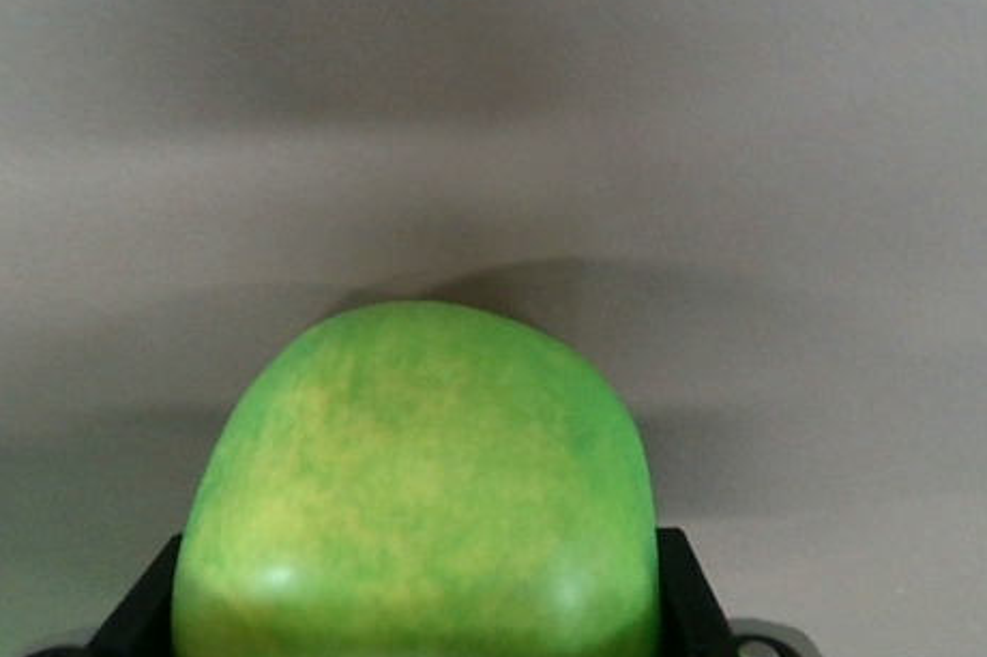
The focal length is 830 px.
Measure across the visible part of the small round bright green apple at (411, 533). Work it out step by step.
True size ≈ 6.8 cm
Opposite edges: (185, 533), (653, 533)
Size in pixels = 653 - 185 = 468 px
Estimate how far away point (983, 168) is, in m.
0.148
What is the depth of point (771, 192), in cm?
15.1
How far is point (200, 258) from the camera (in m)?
0.159
